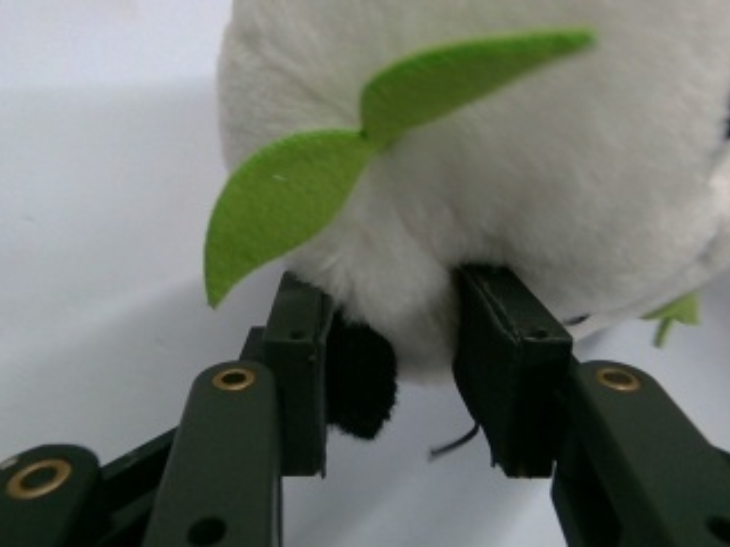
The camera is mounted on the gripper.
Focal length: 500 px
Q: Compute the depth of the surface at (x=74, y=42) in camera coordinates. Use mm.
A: 212 millimeters
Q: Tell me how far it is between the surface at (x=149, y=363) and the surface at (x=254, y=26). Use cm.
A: 10.0 centimeters
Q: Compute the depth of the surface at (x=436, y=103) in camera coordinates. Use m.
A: 0.082 meters
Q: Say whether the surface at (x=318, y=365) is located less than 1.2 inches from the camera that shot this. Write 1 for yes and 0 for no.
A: 0
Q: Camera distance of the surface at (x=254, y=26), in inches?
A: 3.5 inches
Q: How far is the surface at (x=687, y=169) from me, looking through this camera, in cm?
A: 8.6 centimeters
